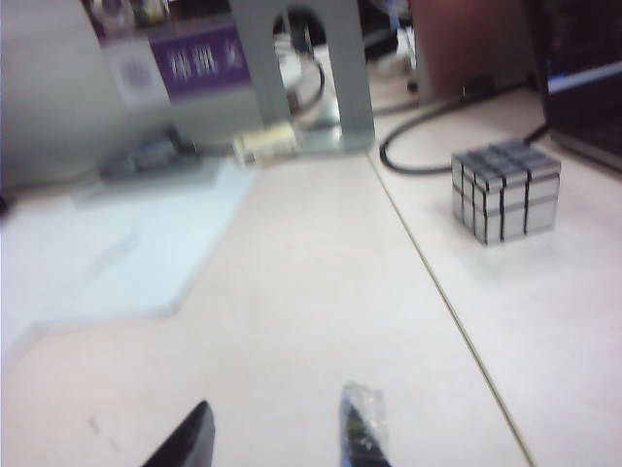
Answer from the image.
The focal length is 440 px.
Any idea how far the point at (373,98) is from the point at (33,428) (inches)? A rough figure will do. 24 in
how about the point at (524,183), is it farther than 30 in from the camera no
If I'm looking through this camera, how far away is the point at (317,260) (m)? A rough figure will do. 0.37 m
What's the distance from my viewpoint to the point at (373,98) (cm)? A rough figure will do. 71 cm
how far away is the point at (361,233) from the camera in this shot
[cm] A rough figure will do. 39 cm
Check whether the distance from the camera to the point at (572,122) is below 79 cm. yes
